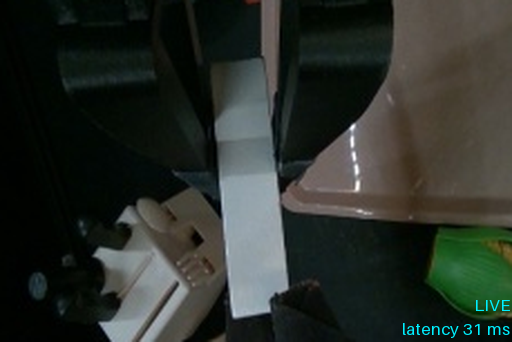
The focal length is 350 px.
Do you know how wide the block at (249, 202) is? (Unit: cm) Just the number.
1.9
